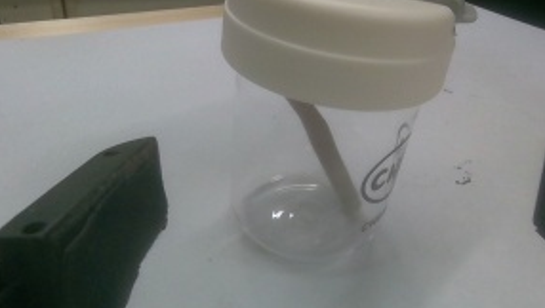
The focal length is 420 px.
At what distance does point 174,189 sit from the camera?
0.219 m

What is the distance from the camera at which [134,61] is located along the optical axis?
335 mm

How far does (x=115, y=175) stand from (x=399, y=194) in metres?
0.181

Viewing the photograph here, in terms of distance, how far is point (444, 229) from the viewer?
0.209m

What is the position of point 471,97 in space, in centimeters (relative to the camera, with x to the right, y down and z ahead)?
(17.2, -4.8, 34.1)

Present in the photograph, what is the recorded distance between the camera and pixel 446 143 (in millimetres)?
278

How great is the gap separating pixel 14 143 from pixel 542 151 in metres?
0.337

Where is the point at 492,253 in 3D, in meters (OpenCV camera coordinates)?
(0.109, 0.050, 0.198)

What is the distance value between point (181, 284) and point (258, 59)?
9.9 centimetres

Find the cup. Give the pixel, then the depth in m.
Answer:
(334,118), 0.132 m

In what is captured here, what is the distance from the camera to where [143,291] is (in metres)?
0.169

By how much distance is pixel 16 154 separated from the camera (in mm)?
232

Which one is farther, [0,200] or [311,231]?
[0,200]

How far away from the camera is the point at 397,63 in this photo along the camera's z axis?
0.389 ft

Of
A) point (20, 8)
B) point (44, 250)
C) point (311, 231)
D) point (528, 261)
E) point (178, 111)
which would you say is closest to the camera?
point (44, 250)

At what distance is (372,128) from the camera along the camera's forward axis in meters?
0.135

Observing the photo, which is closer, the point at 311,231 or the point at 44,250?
the point at 44,250
